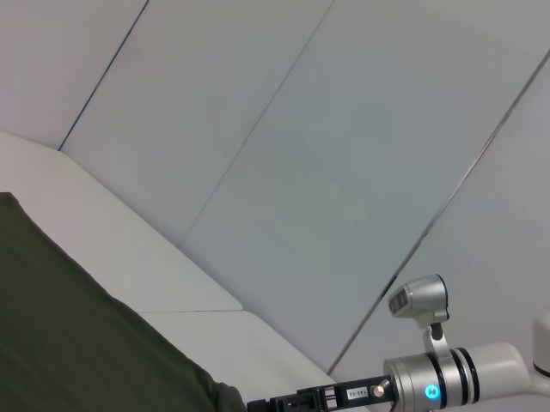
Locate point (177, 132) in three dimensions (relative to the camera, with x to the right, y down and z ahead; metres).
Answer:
(-0.187, -0.158, 1.072)

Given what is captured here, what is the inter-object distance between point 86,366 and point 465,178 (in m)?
0.63

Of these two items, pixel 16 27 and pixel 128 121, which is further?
pixel 128 121

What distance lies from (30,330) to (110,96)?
2.499 ft

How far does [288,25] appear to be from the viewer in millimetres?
1008

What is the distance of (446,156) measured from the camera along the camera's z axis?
85.9 centimetres

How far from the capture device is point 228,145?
1.02 meters

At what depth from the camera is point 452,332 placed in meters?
0.82

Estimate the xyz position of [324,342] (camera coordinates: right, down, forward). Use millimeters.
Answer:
(95, 228, 896)

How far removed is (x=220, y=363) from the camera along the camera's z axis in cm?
67.2

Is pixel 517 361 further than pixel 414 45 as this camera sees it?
No

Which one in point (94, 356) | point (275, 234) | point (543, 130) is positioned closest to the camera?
point (94, 356)

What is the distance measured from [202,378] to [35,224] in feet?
1.04

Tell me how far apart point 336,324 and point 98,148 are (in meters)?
0.63

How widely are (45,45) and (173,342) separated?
26.40 inches

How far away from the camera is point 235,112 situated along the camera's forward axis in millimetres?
1028

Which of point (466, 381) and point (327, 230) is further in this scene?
point (327, 230)

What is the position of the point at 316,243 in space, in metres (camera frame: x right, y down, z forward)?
(0.084, 0.060, 0.925)

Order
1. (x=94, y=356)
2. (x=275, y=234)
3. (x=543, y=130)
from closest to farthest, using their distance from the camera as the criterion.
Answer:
1. (x=94, y=356)
2. (x=543, y=130)
3. (x=275, y=234)

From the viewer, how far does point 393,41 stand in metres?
0.92

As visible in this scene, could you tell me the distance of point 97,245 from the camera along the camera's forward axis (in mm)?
791

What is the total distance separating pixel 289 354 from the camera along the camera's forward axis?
0.86 m

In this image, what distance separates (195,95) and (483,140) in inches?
21.82
